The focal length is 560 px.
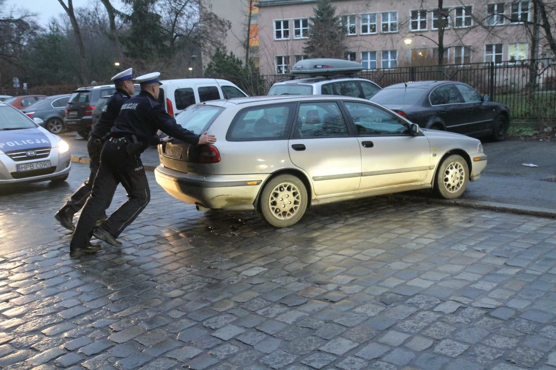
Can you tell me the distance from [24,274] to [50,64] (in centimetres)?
5436

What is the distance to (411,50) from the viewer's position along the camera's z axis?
4284cm

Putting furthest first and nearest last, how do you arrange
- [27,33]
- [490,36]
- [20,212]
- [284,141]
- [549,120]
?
[27,33] → [490,36] → [549,120] → [20,212] → [284,141]

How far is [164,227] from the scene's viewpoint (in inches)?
284

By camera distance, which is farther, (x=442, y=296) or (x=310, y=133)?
(x=310, y=133)

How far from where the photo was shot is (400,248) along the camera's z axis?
19.5ft

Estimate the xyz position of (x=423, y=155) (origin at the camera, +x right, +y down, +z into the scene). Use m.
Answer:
(2.04, -0.41, 7.84)

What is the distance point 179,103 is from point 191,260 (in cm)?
915

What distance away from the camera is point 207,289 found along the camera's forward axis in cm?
496

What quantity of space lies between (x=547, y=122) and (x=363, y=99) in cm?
930

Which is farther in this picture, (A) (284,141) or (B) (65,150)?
(B) (65,150)

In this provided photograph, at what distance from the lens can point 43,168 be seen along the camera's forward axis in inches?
404

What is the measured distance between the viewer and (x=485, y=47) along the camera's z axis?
50094 millimetres

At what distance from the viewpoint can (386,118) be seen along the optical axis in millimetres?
7738

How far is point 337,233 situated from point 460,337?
287cm

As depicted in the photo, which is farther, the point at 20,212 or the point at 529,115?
the point at 529,115

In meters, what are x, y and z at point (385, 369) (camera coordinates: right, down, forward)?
(0.67, 1.16, 3.49)

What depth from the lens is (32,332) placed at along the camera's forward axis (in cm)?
423

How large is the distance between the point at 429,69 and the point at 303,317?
18.2 metres

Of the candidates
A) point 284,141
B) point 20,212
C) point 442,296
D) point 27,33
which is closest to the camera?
point 442,296

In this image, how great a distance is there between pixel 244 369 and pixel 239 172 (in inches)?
127

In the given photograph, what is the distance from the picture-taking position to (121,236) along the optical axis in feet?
22.4

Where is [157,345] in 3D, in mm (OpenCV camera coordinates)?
(-852, 1135, 3928)
